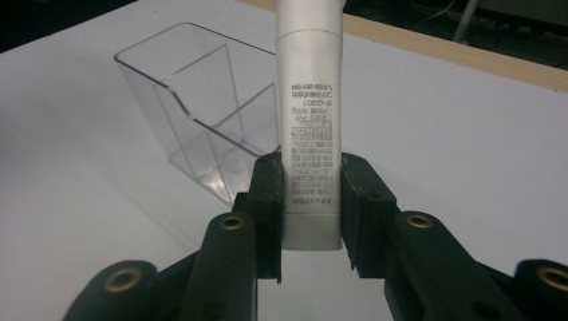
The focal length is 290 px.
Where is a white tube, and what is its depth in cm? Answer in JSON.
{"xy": [308, 121], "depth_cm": 7.7}
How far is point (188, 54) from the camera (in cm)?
21.6
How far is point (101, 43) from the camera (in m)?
0.406
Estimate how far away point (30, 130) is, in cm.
29.2
